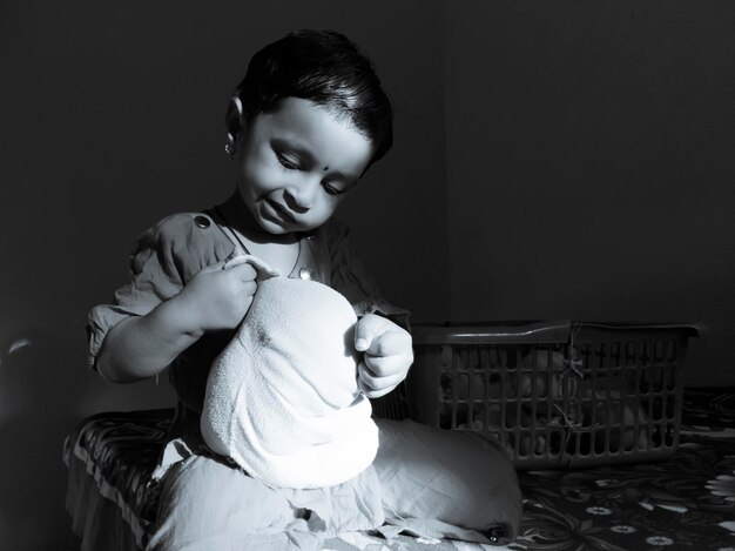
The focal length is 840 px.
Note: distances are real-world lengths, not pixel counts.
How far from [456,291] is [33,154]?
3.33ft

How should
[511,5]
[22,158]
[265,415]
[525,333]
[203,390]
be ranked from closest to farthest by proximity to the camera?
[265,415], [203,390], [525,333], [22,158], [511,5]

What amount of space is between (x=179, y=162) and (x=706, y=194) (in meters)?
1.05

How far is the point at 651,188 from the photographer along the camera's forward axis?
5.59 feet

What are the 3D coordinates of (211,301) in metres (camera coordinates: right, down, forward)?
(-0.14, 0.02, 0.76)

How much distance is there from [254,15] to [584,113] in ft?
2.38

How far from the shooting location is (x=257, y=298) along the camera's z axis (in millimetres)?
777

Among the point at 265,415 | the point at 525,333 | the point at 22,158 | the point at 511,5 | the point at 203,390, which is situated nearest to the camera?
the point at 265,415

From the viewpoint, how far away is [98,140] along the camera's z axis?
5.36ft

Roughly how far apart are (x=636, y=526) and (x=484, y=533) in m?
0.17

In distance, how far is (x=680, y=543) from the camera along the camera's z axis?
2.71 feet

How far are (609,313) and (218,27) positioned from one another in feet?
3.30

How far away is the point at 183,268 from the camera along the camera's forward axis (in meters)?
0.87

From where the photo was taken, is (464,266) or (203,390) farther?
(464,266)

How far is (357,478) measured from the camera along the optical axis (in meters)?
0.82

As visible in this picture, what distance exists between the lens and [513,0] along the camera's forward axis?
1915mm

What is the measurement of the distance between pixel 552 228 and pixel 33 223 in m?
1.07

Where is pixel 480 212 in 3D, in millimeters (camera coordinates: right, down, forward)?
(269, -150, 1998)

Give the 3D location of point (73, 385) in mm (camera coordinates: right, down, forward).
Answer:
(-573, 215, 1642)

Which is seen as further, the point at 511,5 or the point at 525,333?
the point at 511,5

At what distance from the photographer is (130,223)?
1665 mm

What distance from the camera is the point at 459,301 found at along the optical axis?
6.79 ft

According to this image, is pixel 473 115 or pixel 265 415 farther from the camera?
pixel 473 115
